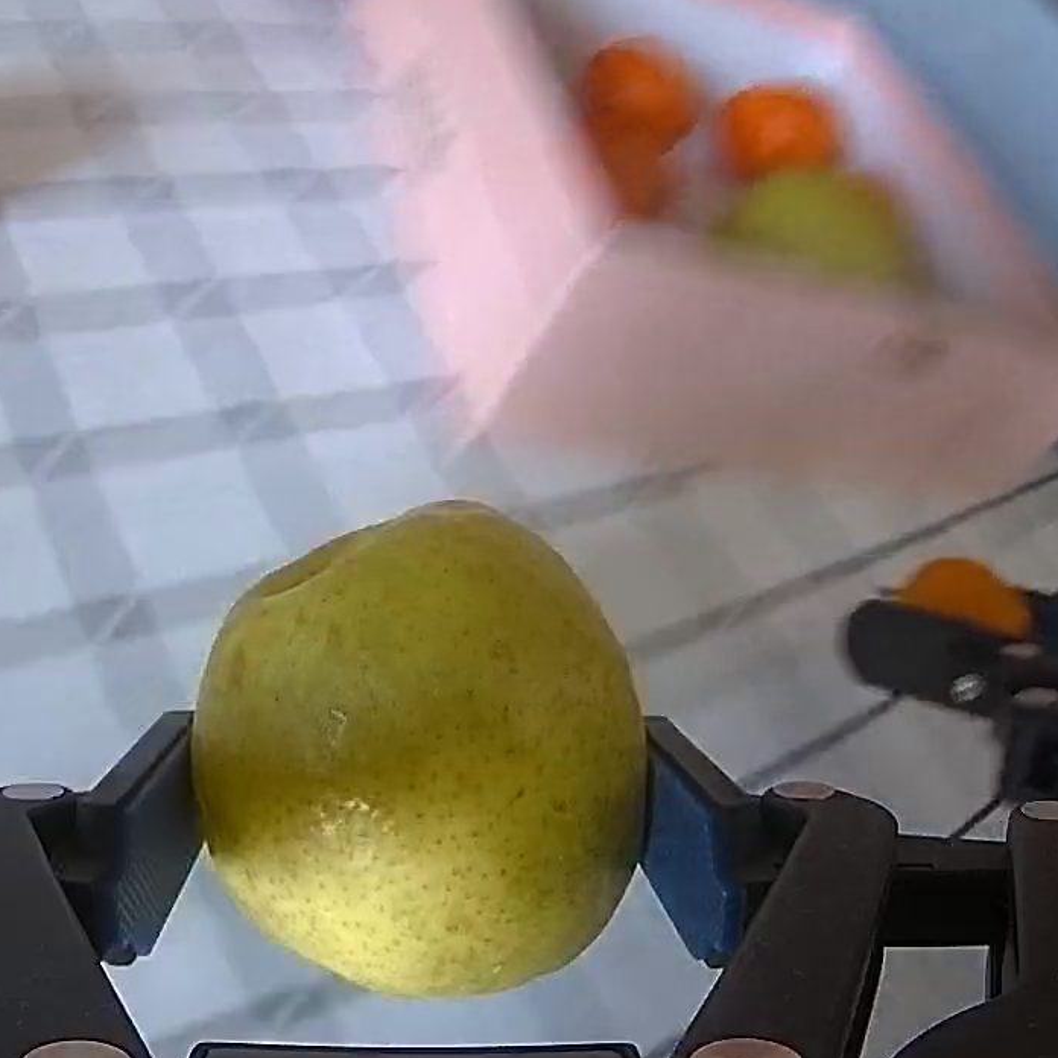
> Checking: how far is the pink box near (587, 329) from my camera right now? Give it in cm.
~25.0 cm
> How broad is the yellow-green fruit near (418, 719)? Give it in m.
~0.052 m
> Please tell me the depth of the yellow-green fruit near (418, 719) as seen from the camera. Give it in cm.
~11.6 cm
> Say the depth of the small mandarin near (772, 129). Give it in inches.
~15.4 in
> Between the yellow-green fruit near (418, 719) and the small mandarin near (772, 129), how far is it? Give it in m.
~0.341 m
